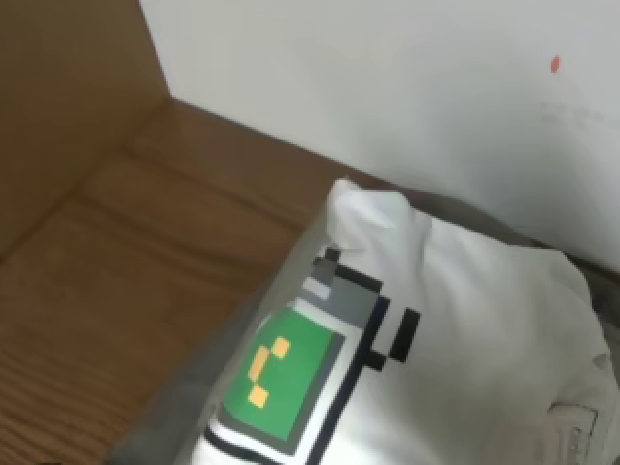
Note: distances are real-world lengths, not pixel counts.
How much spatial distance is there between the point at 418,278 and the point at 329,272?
4.4cm

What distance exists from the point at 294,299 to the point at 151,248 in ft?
0.83

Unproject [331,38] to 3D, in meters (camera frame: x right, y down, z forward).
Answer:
(0.017, -0.141, 0.477)

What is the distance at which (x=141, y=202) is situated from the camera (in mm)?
569

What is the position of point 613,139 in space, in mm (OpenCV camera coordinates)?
(196, -61, 399)

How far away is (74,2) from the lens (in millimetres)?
516

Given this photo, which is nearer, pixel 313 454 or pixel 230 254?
pixel 313 454

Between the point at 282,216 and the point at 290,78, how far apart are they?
11.3cm

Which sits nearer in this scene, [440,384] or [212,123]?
[440,384]

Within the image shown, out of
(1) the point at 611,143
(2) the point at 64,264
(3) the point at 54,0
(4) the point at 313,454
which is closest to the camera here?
(4) the point at 313,454

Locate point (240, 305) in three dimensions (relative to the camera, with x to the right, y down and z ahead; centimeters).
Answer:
(-5.0, 5.5, 48.5)

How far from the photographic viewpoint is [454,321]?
1.057ft

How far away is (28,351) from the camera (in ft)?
1.61

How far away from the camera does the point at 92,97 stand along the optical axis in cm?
56.4

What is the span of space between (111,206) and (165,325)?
0.13 m

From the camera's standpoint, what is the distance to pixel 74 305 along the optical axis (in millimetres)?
512

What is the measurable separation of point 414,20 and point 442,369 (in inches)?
9.27

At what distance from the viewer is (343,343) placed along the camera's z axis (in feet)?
0.98

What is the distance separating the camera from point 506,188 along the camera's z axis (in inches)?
19.17

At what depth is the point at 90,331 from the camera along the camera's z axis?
497 millimetres

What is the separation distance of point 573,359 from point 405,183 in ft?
0.87

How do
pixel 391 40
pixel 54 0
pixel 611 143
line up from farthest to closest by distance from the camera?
pixel 54 0 > pixel 391 40 > pixel 611 143

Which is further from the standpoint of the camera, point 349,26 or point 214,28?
point 214,28
